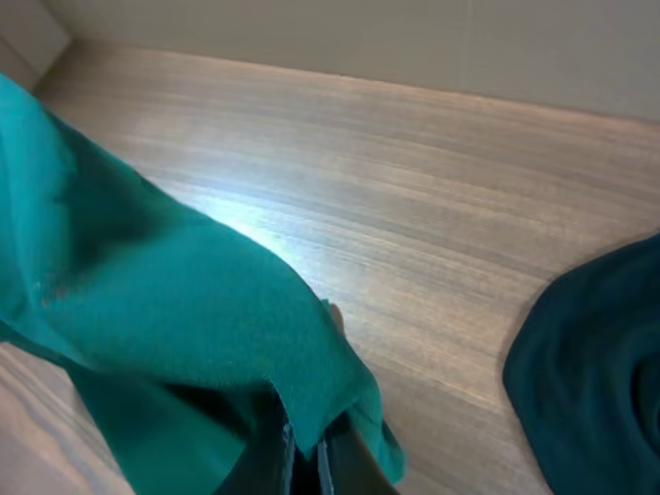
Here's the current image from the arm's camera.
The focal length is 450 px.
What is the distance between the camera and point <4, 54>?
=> Point <4, 54> has a depth from the camera of 813 millimetres.
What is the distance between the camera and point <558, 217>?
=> Point <558, 217> has a depth from the camera of 510 millimetres.
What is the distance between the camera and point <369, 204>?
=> Point <369, 204> has a depth from the camera of 576 millimetres.
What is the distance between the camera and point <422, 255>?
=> Point <422, 255> has a depth from the camera of 529 millimetres.
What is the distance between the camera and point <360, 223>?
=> Point <360, 223> has a depth from the camera of 567 millimetres.
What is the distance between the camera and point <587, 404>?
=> Point <587, 404> has a depth from the camera of 379 millimetres.
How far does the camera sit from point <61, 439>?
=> As far as I can tell, point <61, 439> is 535 millimetres from the camera.
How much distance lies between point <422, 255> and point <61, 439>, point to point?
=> The estimated distance from point <61, 439> to point <422, 255> is 497 millimetres.
